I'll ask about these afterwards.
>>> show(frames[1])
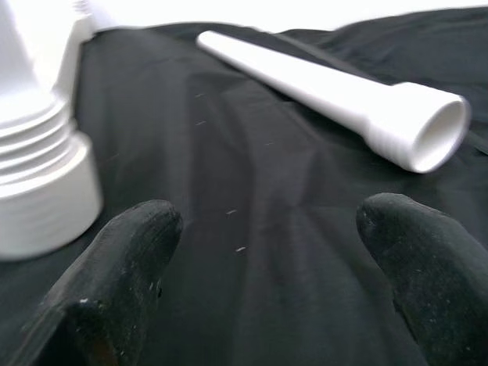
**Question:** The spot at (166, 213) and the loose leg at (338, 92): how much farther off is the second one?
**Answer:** about 136 mm

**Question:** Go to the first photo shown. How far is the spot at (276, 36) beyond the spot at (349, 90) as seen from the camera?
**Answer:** about 267 mm

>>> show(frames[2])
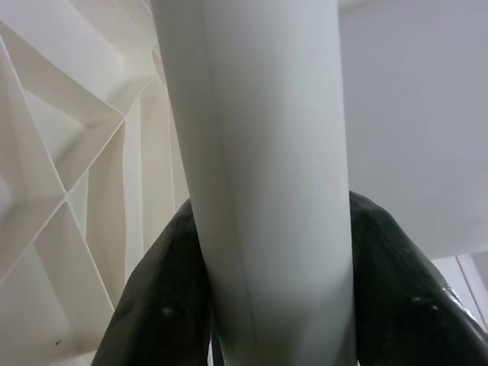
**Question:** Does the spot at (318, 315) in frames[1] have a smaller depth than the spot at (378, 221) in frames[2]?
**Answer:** no

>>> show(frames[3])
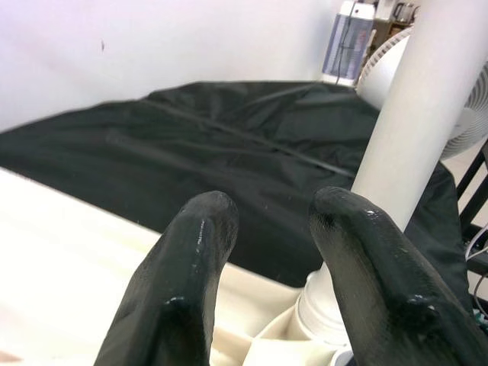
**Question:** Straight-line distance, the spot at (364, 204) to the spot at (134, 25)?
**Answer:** about 617 mm

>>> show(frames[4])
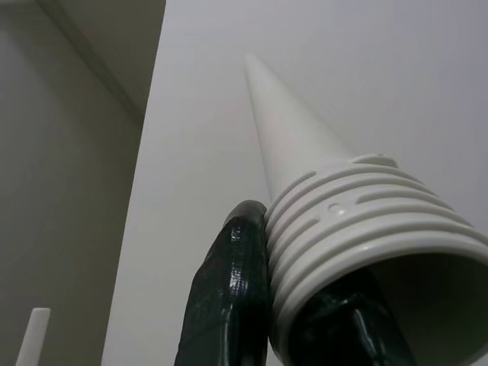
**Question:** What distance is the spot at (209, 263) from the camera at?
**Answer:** about 63 mm

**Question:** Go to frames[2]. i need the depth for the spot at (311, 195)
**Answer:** about 56 mm

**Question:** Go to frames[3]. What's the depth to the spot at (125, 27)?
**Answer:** about 554 mm

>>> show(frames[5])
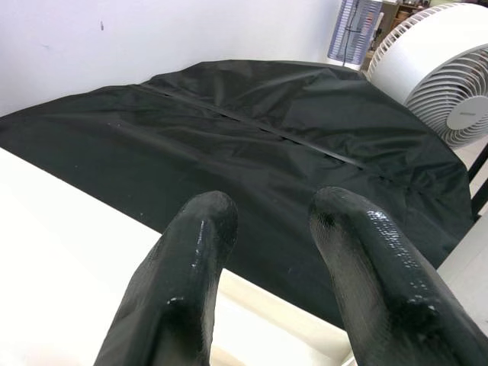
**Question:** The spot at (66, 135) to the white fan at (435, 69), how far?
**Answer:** about 636 mm

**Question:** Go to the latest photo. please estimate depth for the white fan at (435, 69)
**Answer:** about 572 mm

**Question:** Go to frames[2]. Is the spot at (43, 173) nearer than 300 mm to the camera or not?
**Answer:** yes

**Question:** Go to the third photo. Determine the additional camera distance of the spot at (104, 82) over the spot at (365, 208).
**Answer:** about 481 mm

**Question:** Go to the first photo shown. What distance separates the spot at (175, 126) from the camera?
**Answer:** about 238 mm

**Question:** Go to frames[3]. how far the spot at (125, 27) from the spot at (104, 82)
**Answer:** about 105 mm

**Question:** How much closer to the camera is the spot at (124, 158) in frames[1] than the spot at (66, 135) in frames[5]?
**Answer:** 237 mm

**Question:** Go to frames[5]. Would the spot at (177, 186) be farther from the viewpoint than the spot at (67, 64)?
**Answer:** no

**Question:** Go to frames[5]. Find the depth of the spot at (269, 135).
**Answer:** about 541 mm

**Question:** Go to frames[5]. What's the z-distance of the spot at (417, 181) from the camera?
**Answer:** about 479 mm

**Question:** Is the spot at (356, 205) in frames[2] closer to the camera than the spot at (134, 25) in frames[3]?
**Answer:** yes

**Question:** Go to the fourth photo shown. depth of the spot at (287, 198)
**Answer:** about 72 mm

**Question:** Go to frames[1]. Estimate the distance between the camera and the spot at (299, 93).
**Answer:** about 262 mm

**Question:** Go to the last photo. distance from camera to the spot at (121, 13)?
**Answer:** about 525 mm

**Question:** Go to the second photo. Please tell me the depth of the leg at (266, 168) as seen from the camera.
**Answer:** about 54 mm

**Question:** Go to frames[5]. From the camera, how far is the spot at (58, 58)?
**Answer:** about 460 mm

